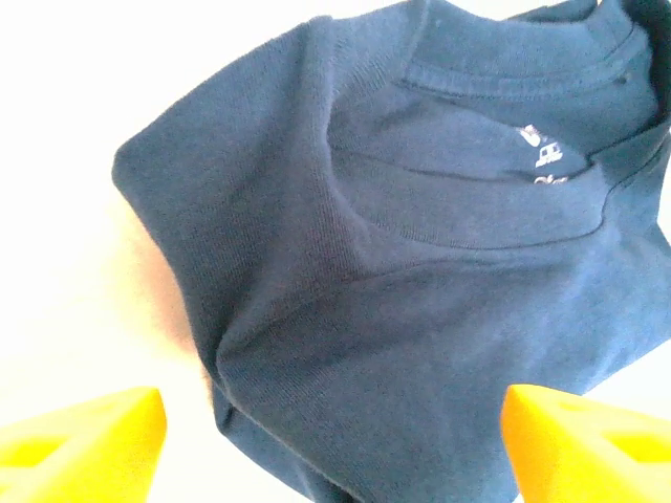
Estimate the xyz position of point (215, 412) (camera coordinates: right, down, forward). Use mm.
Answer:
(-35, 49, 126)

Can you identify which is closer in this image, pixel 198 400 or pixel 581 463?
pixel 581 463

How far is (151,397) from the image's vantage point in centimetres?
8.8

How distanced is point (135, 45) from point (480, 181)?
4.91 inches

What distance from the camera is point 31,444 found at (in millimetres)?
71

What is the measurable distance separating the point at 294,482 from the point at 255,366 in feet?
0.149

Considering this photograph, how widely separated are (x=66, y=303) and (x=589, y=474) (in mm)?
121

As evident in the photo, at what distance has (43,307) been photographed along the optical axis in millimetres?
105

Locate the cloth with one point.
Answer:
[346, 315]

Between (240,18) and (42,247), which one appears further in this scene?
(240,18)

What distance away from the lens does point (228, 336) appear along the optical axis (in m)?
0.116

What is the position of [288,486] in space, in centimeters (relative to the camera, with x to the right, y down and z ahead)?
(-1.3, 7.4, 13.0)

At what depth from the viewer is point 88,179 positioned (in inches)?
4.40

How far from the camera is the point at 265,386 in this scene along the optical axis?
0.373 ft

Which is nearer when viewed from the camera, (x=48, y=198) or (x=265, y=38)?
(x=48, y=198)

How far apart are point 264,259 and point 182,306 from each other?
0.029m

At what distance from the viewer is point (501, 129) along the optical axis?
157mm

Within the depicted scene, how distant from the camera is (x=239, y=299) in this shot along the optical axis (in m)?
0.119
